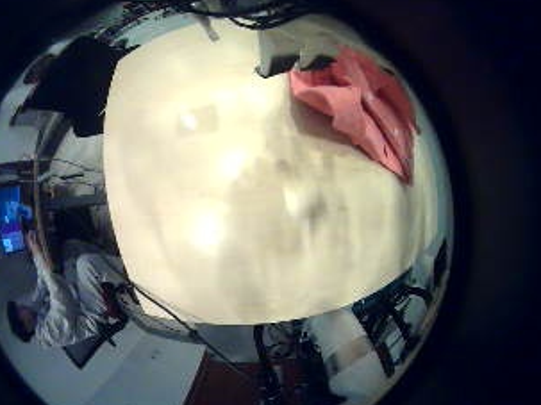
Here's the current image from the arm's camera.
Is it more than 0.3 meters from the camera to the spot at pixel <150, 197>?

no

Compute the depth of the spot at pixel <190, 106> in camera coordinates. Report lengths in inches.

About 6.3 inches from the camera.

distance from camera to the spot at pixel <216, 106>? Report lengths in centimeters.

Depth: 16.7 centimeters.

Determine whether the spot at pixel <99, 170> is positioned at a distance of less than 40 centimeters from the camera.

no

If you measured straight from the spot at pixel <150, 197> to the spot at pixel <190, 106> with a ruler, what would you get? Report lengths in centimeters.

Looks like 15.9 centimeters.

